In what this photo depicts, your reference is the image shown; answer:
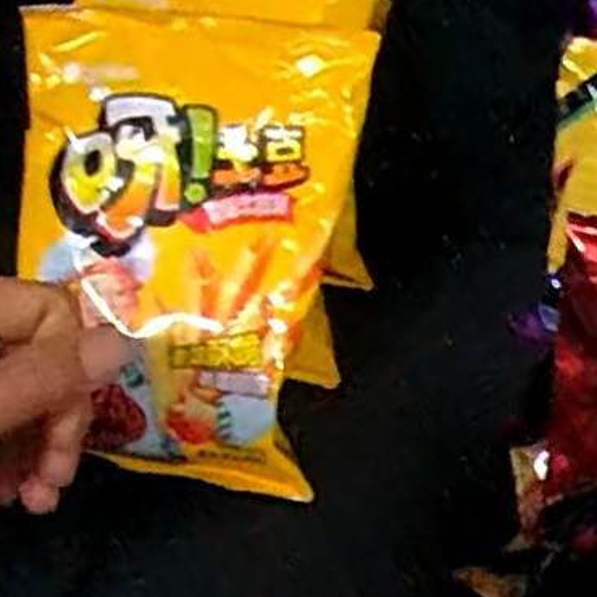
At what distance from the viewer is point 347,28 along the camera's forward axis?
19.51 inches

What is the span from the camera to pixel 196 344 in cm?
46.7

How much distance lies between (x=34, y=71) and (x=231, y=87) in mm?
98

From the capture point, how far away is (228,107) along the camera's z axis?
18.86 inches

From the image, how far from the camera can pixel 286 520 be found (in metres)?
0.539

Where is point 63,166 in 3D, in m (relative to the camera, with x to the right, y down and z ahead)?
(-0.106, -0.059, 0.479)

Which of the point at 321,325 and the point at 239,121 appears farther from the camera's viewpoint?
the point at 321,325

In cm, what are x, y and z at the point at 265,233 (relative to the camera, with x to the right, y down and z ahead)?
(-1.5, -2.9, 47.1)

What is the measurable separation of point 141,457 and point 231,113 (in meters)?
0.162

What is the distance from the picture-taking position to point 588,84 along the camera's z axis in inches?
14.06

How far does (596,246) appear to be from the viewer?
0.994 feet

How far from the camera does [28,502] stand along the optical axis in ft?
1.132

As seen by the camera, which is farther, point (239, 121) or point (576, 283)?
point (239, 121)

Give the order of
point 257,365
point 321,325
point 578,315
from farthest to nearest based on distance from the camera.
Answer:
point 321,325 → point 257,365 → point 578,315

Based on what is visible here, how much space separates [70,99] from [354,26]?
13.4 cm

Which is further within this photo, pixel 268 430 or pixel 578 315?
pixel 268 430

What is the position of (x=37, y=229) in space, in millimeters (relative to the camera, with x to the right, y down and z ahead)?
(-126, -33, 509)

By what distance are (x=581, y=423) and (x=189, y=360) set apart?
198 millimetres

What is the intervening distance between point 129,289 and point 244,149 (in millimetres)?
81

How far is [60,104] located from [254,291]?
0.413ft

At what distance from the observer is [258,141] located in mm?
479

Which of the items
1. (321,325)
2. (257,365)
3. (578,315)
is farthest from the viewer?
(321,325)

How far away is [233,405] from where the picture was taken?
46.2cm
